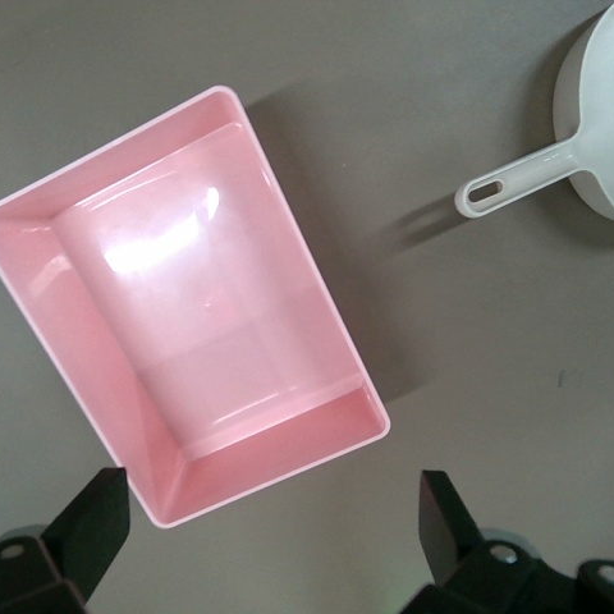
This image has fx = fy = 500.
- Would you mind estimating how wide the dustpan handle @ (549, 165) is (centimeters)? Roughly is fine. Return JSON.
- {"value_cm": 3}
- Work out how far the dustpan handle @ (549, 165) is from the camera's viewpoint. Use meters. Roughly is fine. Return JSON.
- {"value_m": 0.42}
